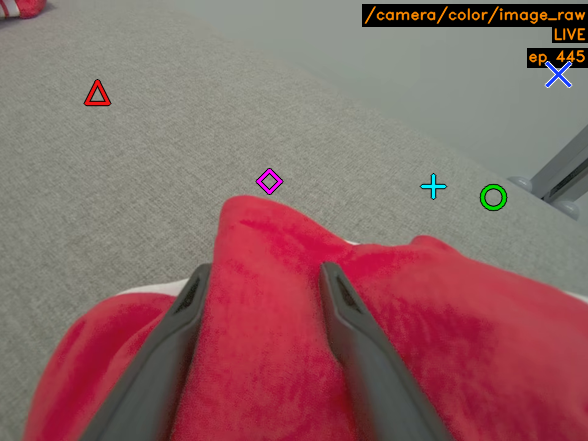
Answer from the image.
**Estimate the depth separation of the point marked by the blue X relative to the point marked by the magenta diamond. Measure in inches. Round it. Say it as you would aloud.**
nine inches

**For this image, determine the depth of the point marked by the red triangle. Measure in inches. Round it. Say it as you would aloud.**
eight inches

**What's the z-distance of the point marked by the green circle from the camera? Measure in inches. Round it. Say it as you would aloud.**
eight inches

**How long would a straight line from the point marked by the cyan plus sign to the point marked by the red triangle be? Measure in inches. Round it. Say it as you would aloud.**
nine inches

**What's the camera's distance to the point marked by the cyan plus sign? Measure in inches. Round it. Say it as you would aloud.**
eight inches

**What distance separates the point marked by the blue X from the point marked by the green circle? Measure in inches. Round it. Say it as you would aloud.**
thirteen inches

